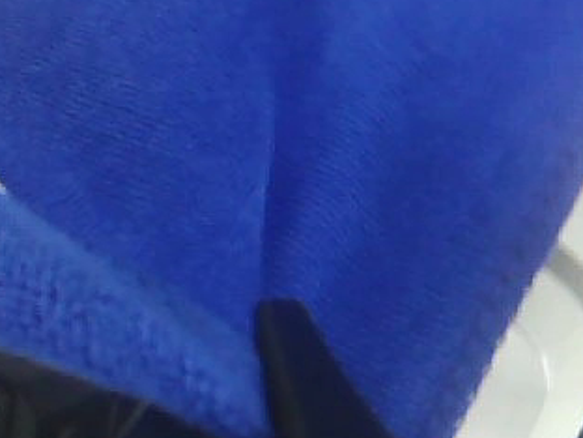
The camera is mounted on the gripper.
sensor-to-surface at (141, 437) distance: 0.087 m.
the surface at (163, 347) camera distance: 0.091 m.
the surface at (262, 373) / the surface at (163, 347) distance: 0.014 m.
the surface at (262, 373) depth (from camera): 0.101 m.
the surface at (141, 437) → the surface at (316, 337) length: 0.028 m.
the surface at (277, 405) depth estimate: 0.094 m.
measured depth of the surface at (316, 337): 0.109 m.
